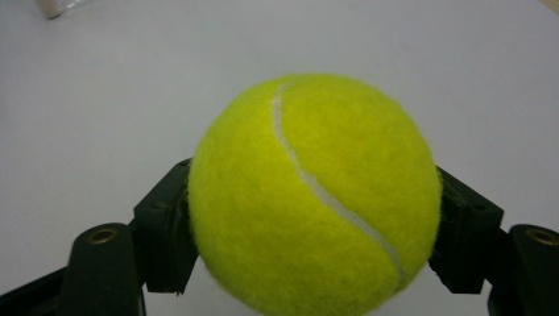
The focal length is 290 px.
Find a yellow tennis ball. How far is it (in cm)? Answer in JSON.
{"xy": [315, 184], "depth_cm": 5.2}
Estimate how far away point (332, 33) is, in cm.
22.5
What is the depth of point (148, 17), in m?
0.223
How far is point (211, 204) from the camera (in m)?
0.059
